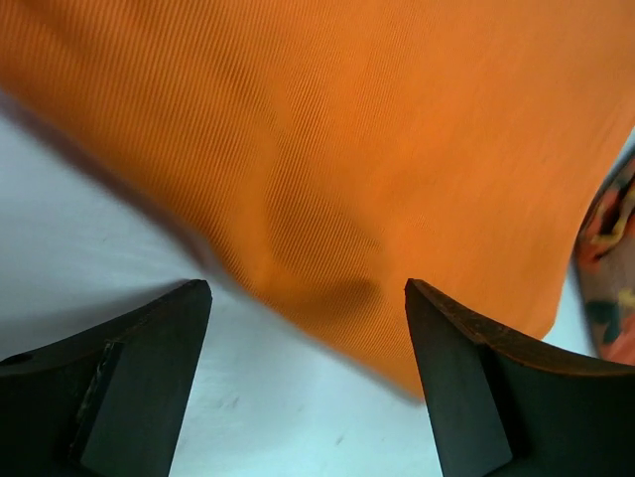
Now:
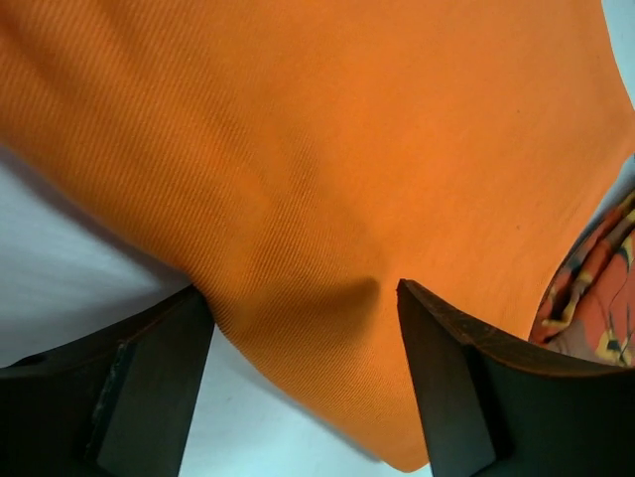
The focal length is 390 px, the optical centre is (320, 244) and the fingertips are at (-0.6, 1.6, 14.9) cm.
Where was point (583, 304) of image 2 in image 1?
[634, 221]
